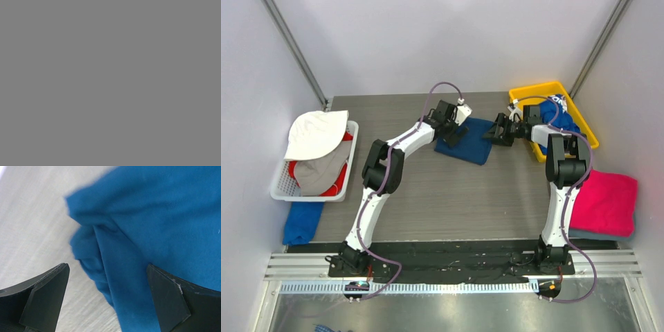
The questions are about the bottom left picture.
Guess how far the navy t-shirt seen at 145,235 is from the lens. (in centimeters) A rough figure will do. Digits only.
14
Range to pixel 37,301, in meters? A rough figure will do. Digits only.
0.08
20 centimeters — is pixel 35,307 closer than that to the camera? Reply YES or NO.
YES.
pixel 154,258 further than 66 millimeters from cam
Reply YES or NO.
YES.
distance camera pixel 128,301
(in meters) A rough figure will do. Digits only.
0.15
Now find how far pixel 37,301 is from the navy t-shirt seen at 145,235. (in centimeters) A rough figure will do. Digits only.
11
